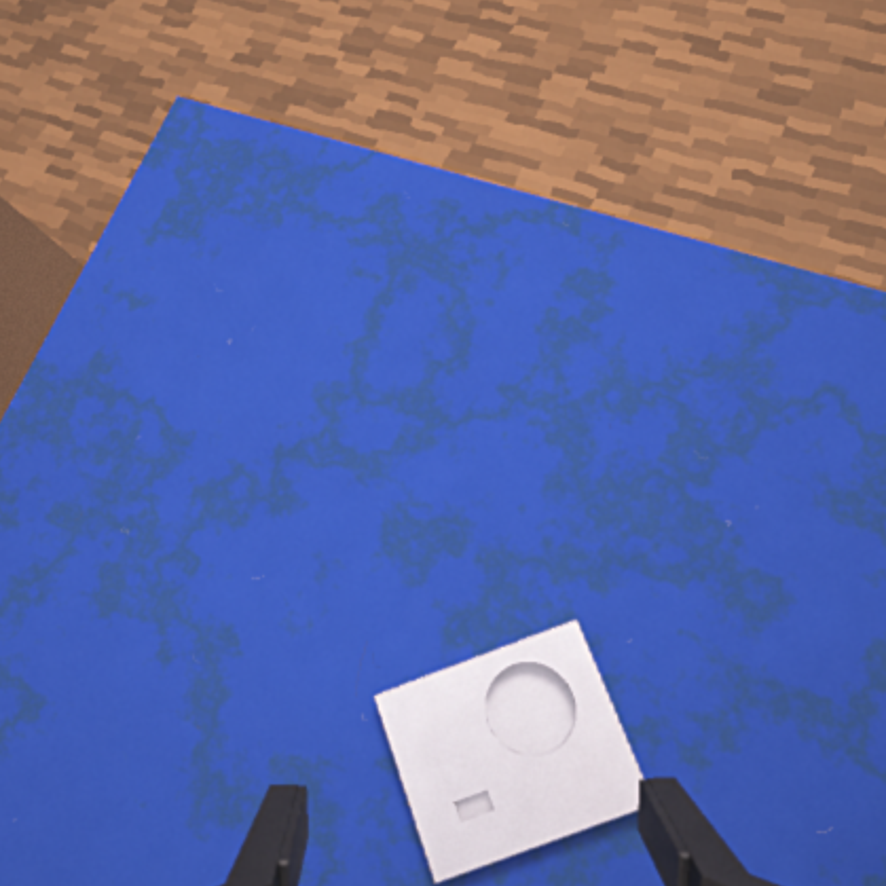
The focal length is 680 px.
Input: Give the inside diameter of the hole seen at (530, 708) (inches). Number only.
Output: 1
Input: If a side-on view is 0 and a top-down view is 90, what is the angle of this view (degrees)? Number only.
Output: 74
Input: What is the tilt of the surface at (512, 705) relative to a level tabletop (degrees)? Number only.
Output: 0
